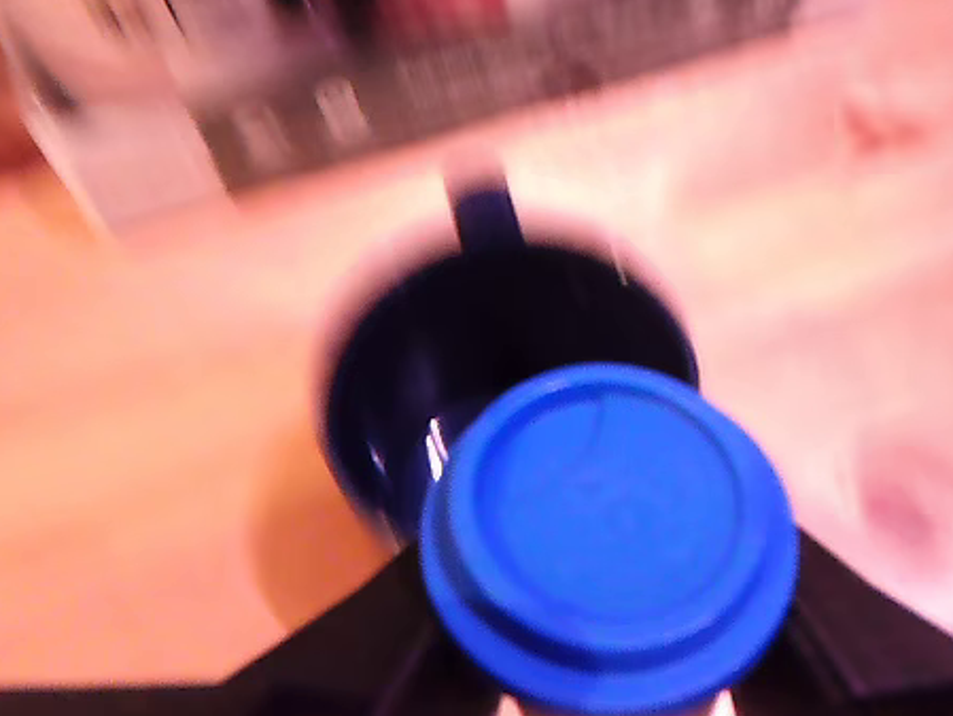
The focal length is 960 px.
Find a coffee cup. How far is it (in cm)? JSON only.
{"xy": [412, 385], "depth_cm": 26.3}
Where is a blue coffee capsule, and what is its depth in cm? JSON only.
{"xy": [605, 536], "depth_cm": 8.2}
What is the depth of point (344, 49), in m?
0.312
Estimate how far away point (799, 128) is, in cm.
36.6
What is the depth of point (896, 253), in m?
0.337
